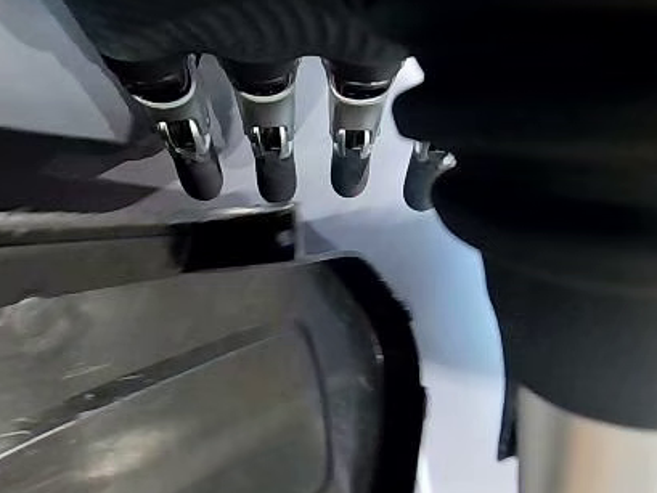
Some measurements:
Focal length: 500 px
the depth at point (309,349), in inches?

8.1 in

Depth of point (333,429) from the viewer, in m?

0.206 m

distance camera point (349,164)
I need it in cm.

17.1 cm

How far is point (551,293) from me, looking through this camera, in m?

0.063 m

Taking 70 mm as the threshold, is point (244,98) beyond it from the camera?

Yes

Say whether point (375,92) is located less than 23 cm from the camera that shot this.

Yes

